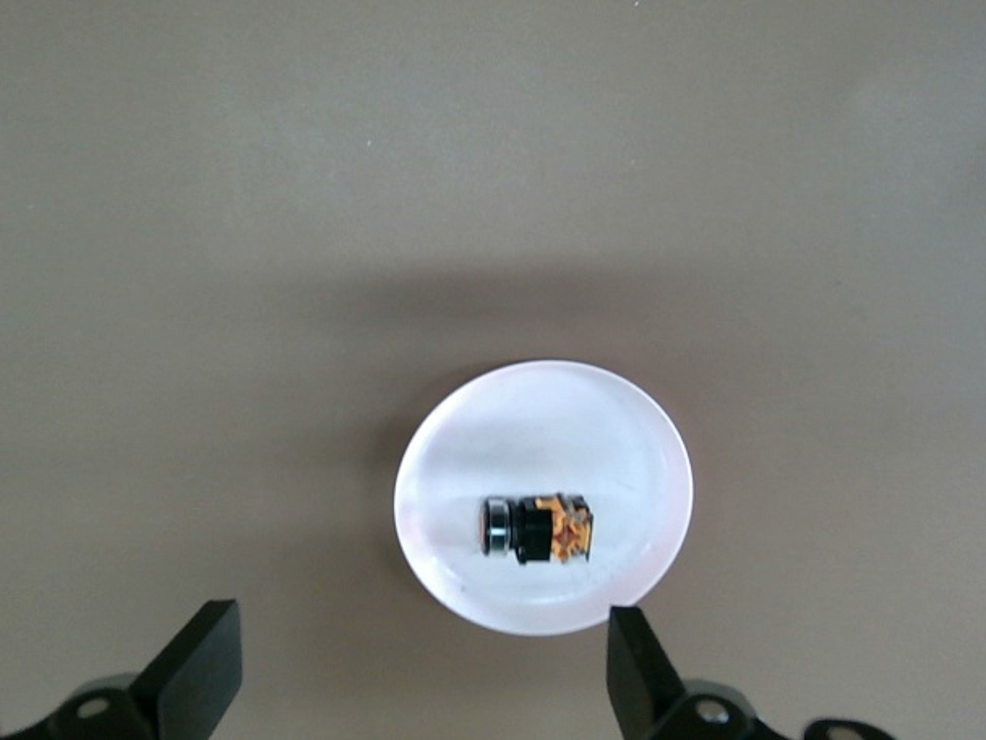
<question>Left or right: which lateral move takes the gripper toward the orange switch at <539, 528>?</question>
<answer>right</answer>
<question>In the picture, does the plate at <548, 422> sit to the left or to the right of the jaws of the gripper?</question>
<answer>right</answer>
